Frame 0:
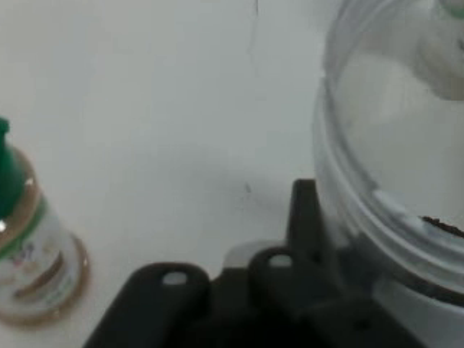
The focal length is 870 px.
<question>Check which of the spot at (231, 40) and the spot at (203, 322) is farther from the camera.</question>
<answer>the spot at (231, 40)</answer>
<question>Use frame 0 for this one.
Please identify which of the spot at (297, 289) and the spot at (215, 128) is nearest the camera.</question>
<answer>the spot at (297, 289)</answer>
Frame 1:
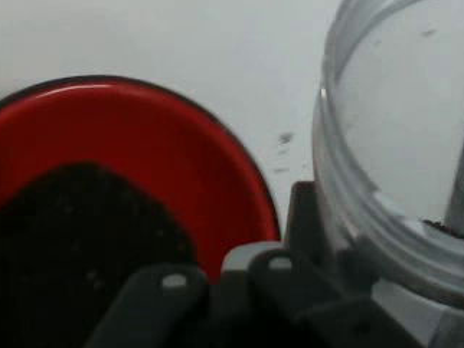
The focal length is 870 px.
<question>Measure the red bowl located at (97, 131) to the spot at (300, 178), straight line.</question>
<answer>approx. 4.9 inches</answer>
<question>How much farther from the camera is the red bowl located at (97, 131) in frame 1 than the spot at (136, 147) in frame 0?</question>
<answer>3.0 inches</answer>
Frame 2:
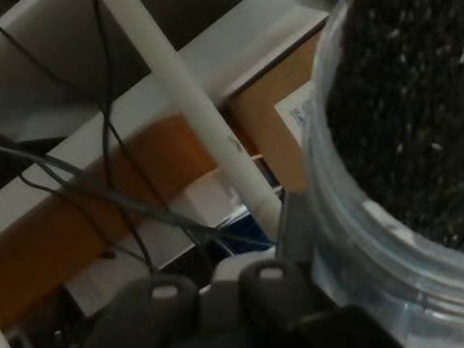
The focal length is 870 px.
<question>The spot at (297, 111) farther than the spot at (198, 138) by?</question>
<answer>approx. 6.7 inches</answer>
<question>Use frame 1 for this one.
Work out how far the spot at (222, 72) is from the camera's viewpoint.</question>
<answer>approx. 19.5 inches</answer>
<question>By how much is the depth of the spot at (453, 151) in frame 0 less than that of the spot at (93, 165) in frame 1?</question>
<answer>4.1 inches</answer>
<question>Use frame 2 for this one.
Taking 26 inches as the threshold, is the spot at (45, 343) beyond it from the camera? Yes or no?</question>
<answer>yes</answer>
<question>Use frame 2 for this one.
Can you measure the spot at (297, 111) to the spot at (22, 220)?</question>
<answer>approx. 16.5 inches</answer>
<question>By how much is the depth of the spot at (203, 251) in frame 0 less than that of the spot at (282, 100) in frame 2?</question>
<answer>38.1 inches</answer>
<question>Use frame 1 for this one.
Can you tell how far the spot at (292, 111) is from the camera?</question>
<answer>approx. 19.7 inches</answer>
